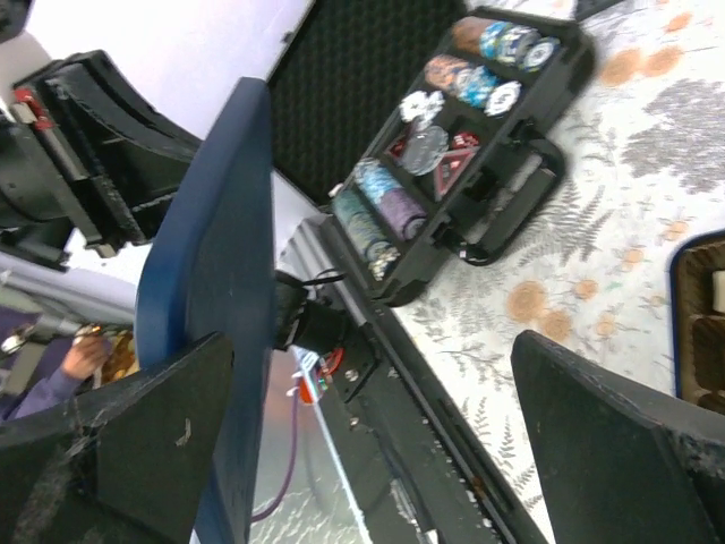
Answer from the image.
| the spot at [683, 220] or the spot at [449, 320] nearer camera | the spot at [683, 220] |
| the spot at [68, 519] or the spot at [470, 139] nearer camera | the spot at [68, 519] |
| the spot at [278, 71] or the spot at [470, 365] nearer camera | the spot at [470, 365] |
| distance camera to the spot at [641, 316] | 0.35 m |
| measured distance the spot at [641, 316] to the spot at [470, 365] | 0.16 m |
